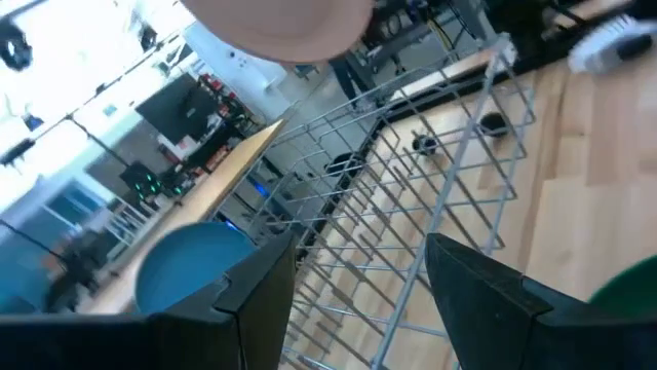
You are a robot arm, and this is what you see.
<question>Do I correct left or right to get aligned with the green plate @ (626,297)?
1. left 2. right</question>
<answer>2. right</answer>
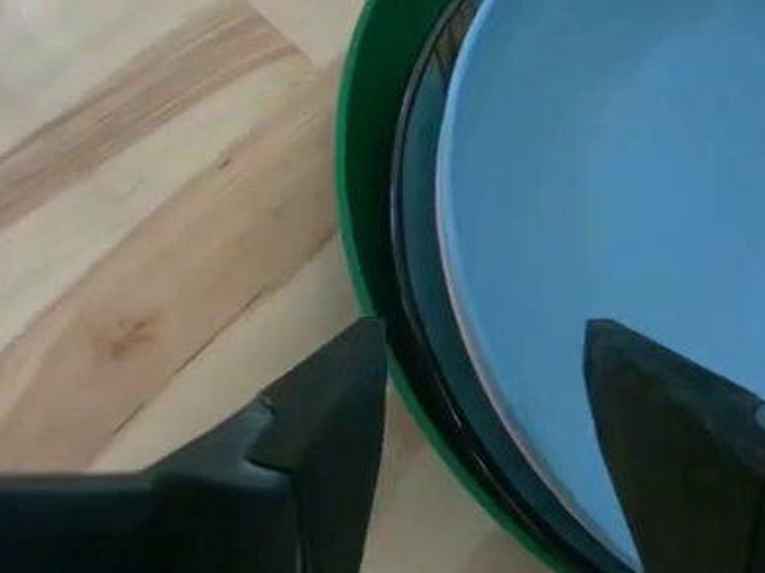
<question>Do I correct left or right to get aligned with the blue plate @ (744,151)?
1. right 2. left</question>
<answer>1. right</answer>
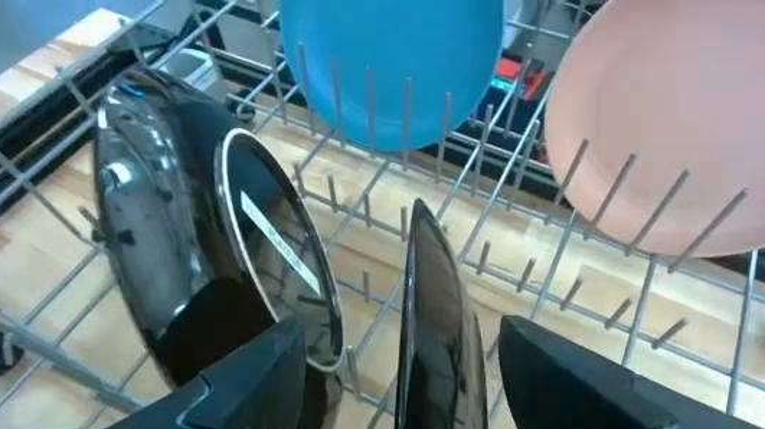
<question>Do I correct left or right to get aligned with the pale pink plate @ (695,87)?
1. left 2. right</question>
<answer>2. right</answer>
